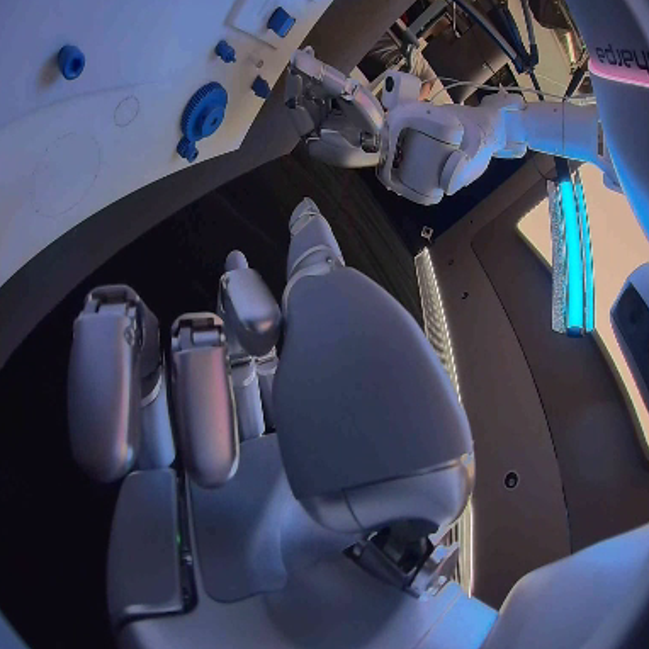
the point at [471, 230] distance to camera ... 223.2 centimeters
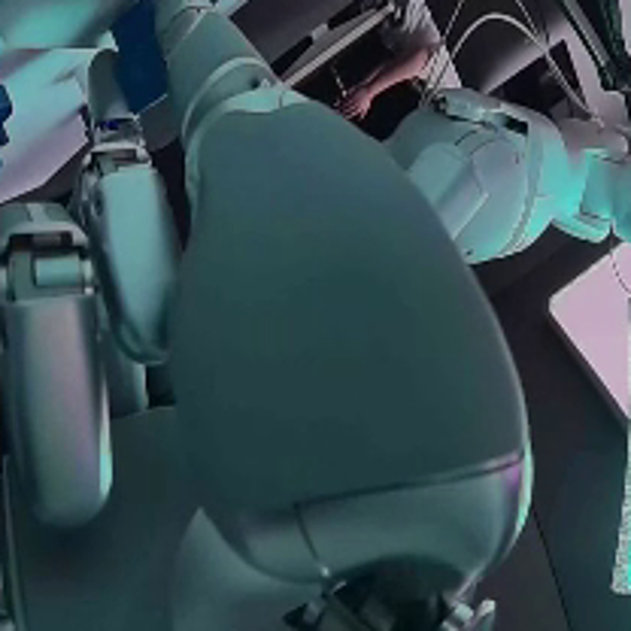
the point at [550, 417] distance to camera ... 186.4 centimeters
